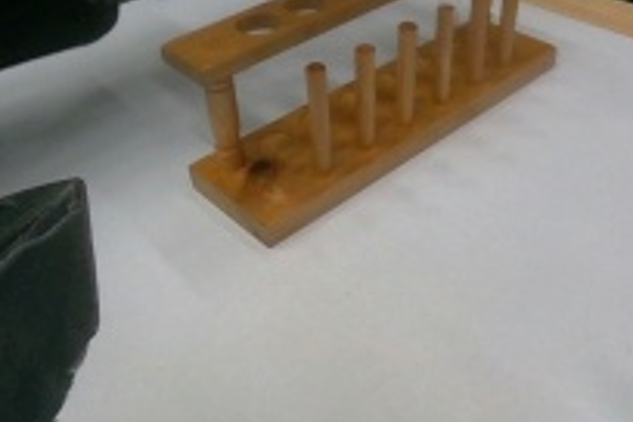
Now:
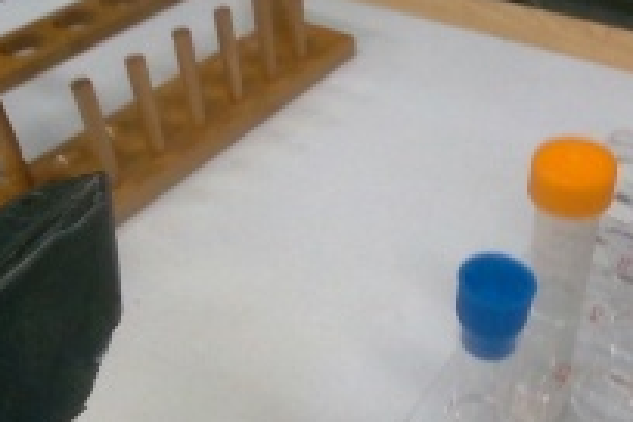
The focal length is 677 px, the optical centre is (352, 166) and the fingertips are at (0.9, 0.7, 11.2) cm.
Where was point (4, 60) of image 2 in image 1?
[240, 38]
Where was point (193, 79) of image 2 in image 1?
[410, 75]
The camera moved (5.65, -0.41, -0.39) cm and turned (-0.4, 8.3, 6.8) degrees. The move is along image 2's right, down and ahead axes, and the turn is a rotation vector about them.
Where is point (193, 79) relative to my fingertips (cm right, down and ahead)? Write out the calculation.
Same point in image 1: (410, 75)
Lens distortion: small
Corrected for the turn = (410, 75) rotated by (0.4, -8.3, -6.8) degrees = (301, 70)
Parallax in x = 301 - 193 = 108 px
Pixels from centre = 301 - 352 = -51 px
Depth = (focal length * move right - pixels from centre * move ahead) / parallax = (677 * 5.65 - (-51) * (-0.39)) / 108 = (3825.05 - 19.89) / 108 = 3805.16 / 108 = 35.2 cm
Right of the camera = (x - centre x) * depth / focal length = (193 - 352) * 35.2 / 677 = -8.3 cm
Down from the camera = (y - centre y) * depth / focal length = (79 - 166) * 35.2 / 677 = -4.5 cm
From the fingertips = (right, down, depth) - fingertips = (-8.3, -4.5, 35.2) - (0.9, 0.7, 11.2) = (-9.2, -5.2, 24.0) cm
Would the fingertips close on that exact spot? no
